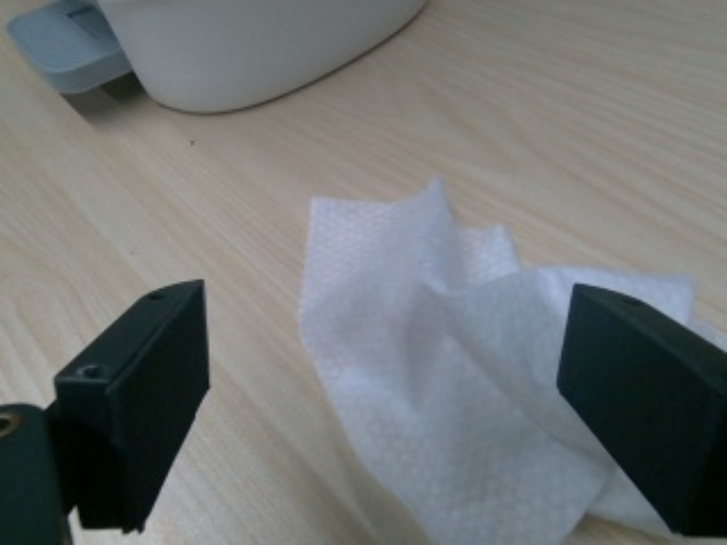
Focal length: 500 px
(1) With the point at (x=130, y=496) as zero, what's the depth of the point at (x=657, y=151)? Use a full sentence.
Solution: Behind the point at (x=130, y=496), at a greater camera distance, sits the point at (x=657, y=151), by 138mm.
(2) How much distance separates the camera from the tissue located at (x=423, y=341)? Use a full sentence.
Solution: From the viewpoint of this photo, the tissue located at (x=423, y=341) is 140mm away.
(3) What's the depth of the point at (x=71, y=200) in this frame? Use a full sentence.
Solution: Along the camera's viewing axis, the point at (x=71, y=200) is 195mm out.
(4) What is the depth value of the point at (x=653, y=273)? Use a full sentence.
Solution: The distance between the camera and the point at (x=653, y=273) comes out to 165mm.
(5) Need the farther of the point at (x=407, y=475) and the point at (x=625, y=64) from the camera. Use a full sentence.
Solution: Of the point at (x=407, y=475) and the point at (x=625, y=64), the one with the larger depth is the point at (x=625, y=64).
(6) What's the z-distance of the point at (x=560, y=455) from the camera? Use a full sentence.
Solution: In this image, the depth of the point at (x=560, y=455) is roughly 125mm.
